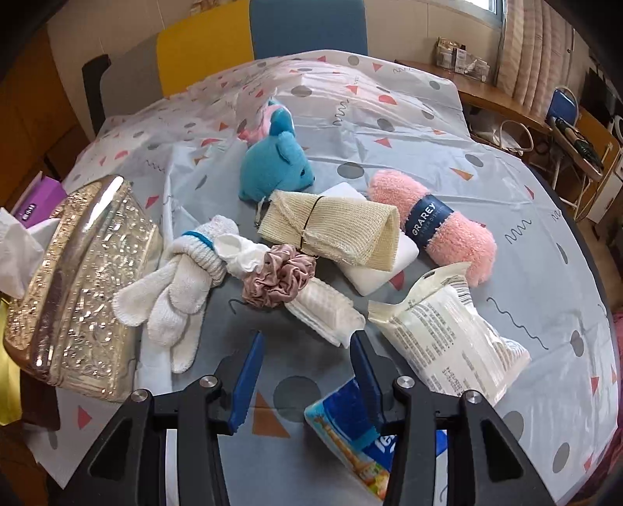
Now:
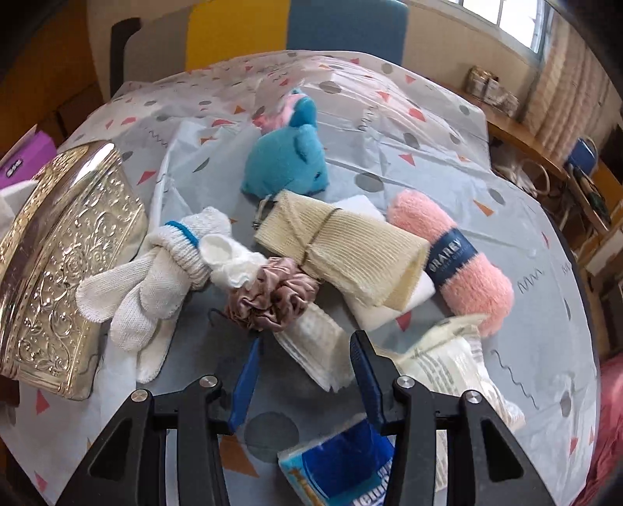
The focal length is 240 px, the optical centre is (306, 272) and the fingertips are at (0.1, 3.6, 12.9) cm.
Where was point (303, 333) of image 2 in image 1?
[309, 300]
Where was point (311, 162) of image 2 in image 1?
[294, 163]
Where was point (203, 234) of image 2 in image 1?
[216, 236]
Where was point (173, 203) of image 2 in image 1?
[181, 219]
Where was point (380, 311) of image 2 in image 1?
[372, 273]
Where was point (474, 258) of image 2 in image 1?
[450, 217]
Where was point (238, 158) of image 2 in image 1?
[232, 171]
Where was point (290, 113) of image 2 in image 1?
[269, 124]
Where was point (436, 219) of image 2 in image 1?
[410, 189]
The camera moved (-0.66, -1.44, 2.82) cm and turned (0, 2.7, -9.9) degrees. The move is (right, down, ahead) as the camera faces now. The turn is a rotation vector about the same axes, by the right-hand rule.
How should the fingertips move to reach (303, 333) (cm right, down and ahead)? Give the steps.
In image 1: (309, 300)
Lens distortion: small
Corrected for the turn = (309, 300) rotated by (0, -2.7, 9.9) degrees = (293, 299)
Parallax in y = 299 − 333 = -34 px
Pixels from centre = 299 − 272 = 27 px
Depth = (focal length × move down − pixels from centre × move ahead) / parallax = (240 × (-1.44) − 27 × 2.82) / (-34) = (-345.6 − 76.14) / (-34) = -421.74 / (-34) = 12.4 cm
Right of the camera ≈ -0.1 cm
Down from the camera ≈ 3.3 cm
Offset = (right, down, depth) − fingertips = (-0.1, 3.3, 12.4) − (0.1, 3.6, 12.9) = (-0.2, -0.3, -0.5) cm
Between the fingers? yes
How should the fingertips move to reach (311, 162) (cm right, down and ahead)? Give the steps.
In image 1: (294, 163)
Lens distortion: small
Corrected for the turn = (294, 163) rotated by (0, -2.7, 9.9) degrees = (302, 161)
Parallax in x = 302 − 311 = -9 px, too small to triangulate
Depth ≈ 16.1 cm
Right of the camera ≈ 0.4 cm
Down from the camera ≈ -7.9 cm
Offset = (right, down, depth) − fingertips = (0.4, -7.9, 16.1) − (0.1, 3.6, 12.9) = (0.3, -11.5, 3.2) cm
Between the fingers? no
